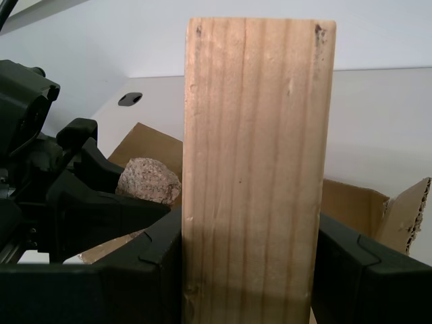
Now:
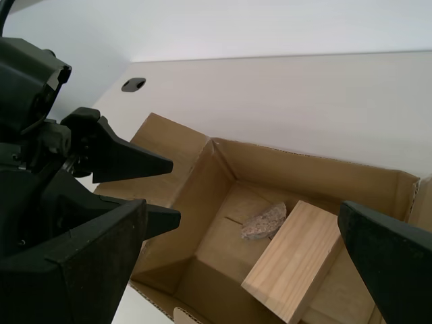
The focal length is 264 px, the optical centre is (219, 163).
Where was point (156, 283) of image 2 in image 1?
hidden
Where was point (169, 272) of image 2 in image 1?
hidden
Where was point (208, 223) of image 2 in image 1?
hidden
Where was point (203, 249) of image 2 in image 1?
hidden
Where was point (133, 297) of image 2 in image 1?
hidden
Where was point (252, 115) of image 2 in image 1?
hidden
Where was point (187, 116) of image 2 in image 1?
[180, 131]
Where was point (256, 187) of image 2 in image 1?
hidden
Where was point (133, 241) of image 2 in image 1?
on the gripper
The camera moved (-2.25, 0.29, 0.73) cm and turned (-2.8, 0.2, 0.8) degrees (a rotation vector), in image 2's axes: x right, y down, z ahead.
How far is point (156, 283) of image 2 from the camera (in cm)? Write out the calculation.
In image 1: hidden, so can't triangulate
Estimated depth ≈ 32.5 cm
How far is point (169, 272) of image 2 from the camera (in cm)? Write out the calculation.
In image 1: hidden, so can't triangulate
Estimated depth ≈ 34.2 cm
